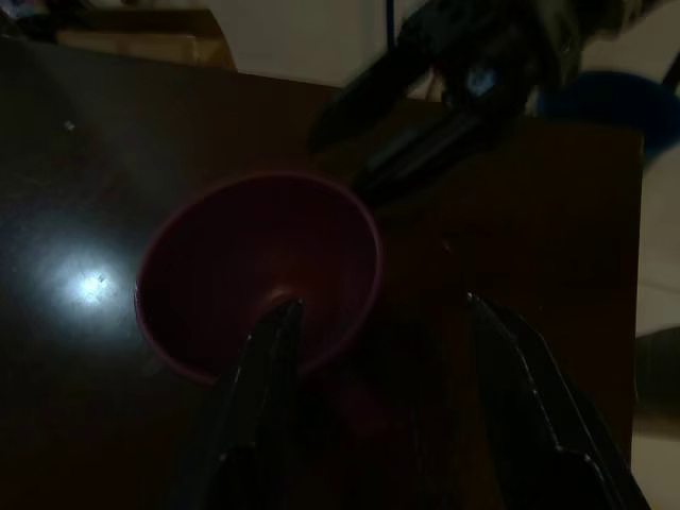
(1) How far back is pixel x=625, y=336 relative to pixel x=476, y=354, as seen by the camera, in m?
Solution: I'd say 0.097 m.
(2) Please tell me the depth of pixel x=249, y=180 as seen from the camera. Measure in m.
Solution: Pixel x=249, y=180 sits about 0.194 m away.
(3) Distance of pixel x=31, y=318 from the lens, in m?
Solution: The depth is 0.246 m.
